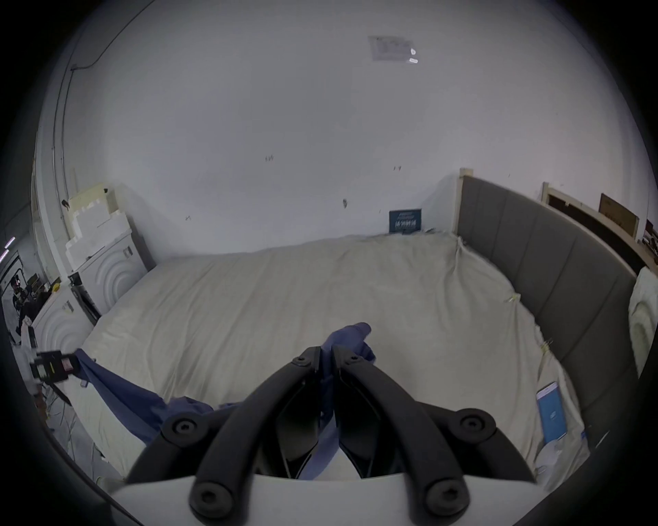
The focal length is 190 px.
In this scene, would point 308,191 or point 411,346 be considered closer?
point 411,346

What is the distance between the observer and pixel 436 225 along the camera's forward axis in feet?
3.135

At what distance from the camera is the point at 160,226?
1071 mm

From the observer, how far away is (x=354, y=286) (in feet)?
2.046

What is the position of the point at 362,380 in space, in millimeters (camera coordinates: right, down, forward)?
(13, 47, 69)

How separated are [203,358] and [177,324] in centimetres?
24.4

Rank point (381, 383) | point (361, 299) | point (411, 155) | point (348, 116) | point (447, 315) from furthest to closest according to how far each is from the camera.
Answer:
point (411, 155)
point (348, 116)
point (361, 299)
point (447, 315)
point (381, 383)

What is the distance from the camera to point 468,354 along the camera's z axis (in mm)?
340

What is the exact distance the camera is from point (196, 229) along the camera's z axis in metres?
1.070

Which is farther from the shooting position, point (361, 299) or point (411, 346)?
point (361, 299)

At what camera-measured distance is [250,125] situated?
0.756 meters

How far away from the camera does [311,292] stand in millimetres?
633

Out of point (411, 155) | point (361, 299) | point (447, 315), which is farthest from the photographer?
point (411, 155)

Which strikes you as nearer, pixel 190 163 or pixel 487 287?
pixel 487 287

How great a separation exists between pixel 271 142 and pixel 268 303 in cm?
75.2

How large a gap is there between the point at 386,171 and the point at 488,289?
2.239 ft

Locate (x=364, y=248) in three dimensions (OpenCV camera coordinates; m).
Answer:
(0.151, -0.064, 0.821)

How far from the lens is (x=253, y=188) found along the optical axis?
929 millimetres

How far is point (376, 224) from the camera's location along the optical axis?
990 mm

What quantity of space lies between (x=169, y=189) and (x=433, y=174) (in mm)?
1565

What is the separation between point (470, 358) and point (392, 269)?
39.5 centimetres

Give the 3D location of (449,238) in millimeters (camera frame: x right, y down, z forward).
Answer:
(538, -115, 766)

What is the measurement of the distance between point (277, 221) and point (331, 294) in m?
0.598
